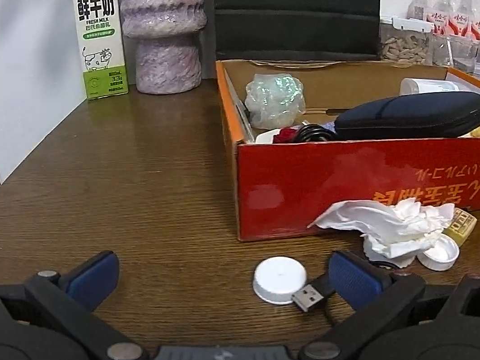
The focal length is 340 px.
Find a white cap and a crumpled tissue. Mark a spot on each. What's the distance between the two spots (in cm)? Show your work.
White cap: at (280, 280), depth ≈ 17.7 cm
Crumpled tissue: at (390, 225), depth ≈ 17.1 cm
Offset across the image ≈ 6.9 cm
Depth offset = 17.7 - 17.1 = 0.6 cm
Straight-line distance = √(offset across the image² + depth offset²) = √(6.9² + 0.6²) = 6.9 cm
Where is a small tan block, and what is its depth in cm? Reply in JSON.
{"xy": [461, 225], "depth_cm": 19.8}
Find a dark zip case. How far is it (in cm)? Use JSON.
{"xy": [408, 116], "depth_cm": 20.9}
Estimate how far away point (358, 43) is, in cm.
47.3
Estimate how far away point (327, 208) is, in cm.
20.7
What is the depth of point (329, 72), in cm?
39.2
